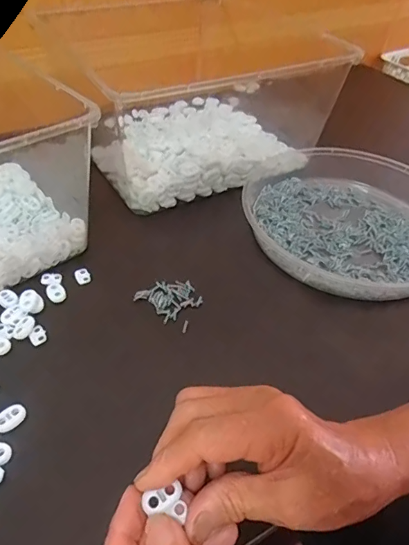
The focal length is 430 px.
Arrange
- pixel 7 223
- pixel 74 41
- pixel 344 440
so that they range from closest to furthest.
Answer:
1. pixel 344 440
2. pixel 7 223
3. pixel 74 41

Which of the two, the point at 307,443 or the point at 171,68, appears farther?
the point at 171,68

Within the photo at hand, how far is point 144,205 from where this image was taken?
48.0 centimetres

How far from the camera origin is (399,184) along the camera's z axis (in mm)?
530

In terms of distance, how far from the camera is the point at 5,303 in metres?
0.375

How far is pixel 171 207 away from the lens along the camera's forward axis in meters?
0.497

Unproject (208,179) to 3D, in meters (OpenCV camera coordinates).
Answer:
(0.005, -0.108, 0.499)

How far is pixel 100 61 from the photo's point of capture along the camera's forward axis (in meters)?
0.625

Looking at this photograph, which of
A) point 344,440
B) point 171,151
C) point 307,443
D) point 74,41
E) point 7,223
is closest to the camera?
point 307,443

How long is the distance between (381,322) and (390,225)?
0.454ft

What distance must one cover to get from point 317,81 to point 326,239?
1.053 ft

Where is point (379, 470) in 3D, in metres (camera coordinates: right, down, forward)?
(0.090, 0.102, 0.219)

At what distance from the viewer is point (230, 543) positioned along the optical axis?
23.3 centimetres

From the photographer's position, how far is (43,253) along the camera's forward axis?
0.405 m

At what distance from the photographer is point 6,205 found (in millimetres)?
465

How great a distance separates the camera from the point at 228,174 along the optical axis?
1.679 feet

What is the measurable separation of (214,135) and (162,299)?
259 mm

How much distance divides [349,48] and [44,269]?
1.386 feet

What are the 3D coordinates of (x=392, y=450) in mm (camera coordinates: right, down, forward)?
(103, 97, 234)

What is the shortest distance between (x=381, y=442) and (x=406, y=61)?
104.6 cm

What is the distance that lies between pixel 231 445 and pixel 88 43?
0.589m

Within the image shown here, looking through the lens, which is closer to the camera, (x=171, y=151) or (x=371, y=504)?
(x=371, y=504)

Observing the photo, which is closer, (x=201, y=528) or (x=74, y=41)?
(x=201, y=528)
